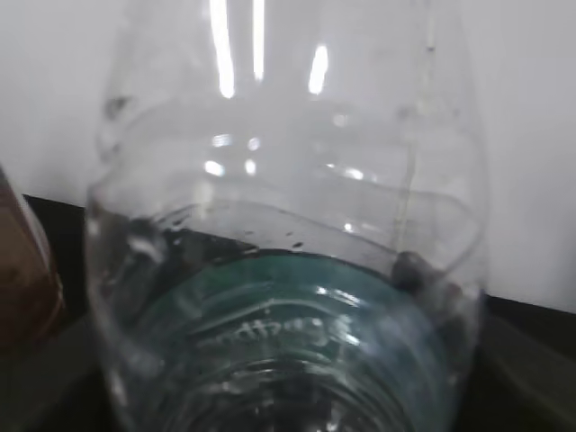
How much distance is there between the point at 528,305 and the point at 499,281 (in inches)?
0.67

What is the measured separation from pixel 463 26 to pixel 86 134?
0.202 m

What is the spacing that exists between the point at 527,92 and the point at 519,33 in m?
0.024

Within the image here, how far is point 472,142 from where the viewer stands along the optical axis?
0.650 ft

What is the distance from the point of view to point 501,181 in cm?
20.1

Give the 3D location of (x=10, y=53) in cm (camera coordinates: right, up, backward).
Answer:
(-15.1, 7.9, -24.0)

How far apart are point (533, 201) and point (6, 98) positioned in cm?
28.3

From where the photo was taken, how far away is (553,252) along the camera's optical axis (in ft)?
0.690

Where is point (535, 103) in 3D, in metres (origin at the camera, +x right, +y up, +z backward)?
(0.101, 0.040, -0.183)

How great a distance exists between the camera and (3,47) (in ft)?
0.786

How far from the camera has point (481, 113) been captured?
0.626ft

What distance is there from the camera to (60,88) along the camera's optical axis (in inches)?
9.55

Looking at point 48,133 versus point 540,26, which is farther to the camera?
point 48,133

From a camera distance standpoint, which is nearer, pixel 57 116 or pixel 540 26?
pixel 540 26

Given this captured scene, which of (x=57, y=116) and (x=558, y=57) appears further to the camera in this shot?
(x=57, y=116)

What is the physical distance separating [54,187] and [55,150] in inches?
0.99

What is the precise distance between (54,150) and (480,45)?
232mm

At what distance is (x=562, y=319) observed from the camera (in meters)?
0.206

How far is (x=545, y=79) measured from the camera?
0.178 meters

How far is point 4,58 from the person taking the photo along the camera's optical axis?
0.795ft

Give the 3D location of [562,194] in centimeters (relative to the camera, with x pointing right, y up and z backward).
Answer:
(12.0, 0.3, -19.7)
